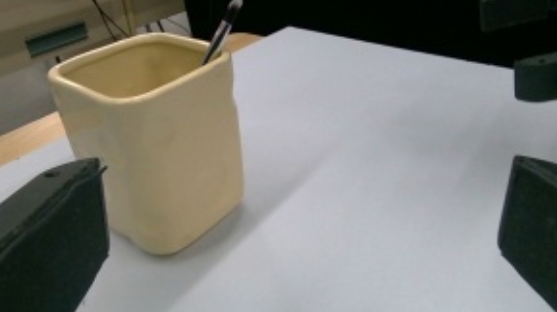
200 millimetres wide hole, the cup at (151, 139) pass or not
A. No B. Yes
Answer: B
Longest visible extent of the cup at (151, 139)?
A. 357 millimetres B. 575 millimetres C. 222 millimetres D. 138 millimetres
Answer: D
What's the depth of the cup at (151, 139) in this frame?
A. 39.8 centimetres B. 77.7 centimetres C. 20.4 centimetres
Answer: C
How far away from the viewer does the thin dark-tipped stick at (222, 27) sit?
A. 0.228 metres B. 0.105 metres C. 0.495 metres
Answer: A
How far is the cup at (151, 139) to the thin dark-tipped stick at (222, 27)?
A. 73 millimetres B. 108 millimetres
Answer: A
